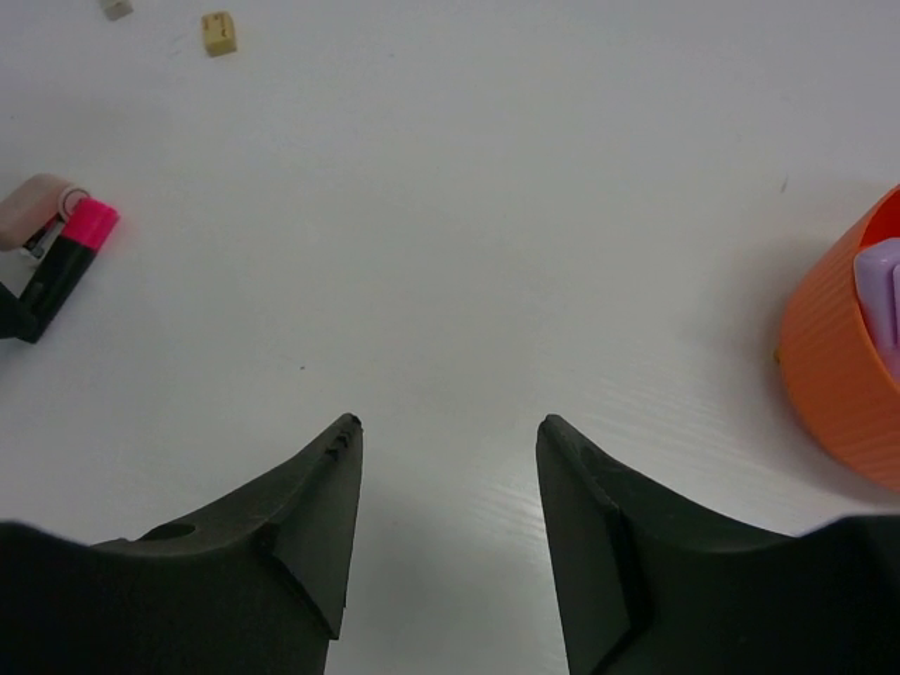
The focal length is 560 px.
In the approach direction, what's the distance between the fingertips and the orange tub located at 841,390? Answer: 6.5 cm
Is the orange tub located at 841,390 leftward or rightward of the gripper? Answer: right
